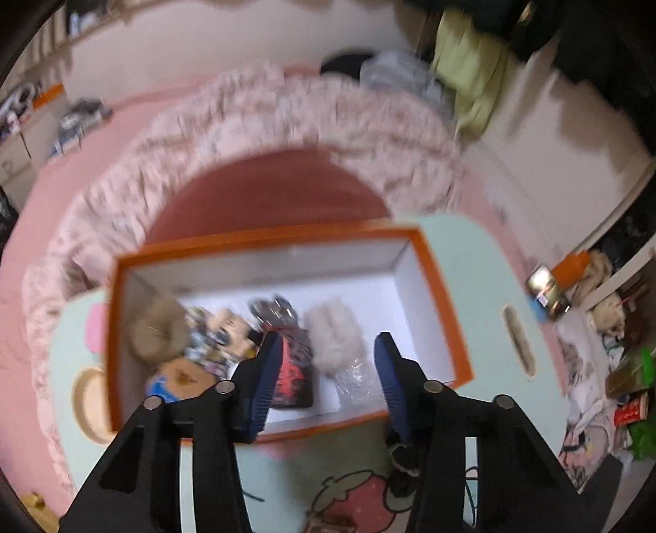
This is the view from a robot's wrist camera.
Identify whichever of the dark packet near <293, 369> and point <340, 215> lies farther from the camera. Point <340, 215>.
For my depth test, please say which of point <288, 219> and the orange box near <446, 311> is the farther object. Point <288, 219>.
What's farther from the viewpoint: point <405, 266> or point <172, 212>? Point <172, 212>.
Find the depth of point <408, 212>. Around 57.3 centimeters.
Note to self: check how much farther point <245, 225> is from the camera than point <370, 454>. Around 8.0 centimeters.
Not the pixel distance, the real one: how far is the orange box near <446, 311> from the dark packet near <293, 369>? Around 11.8 centimeters.
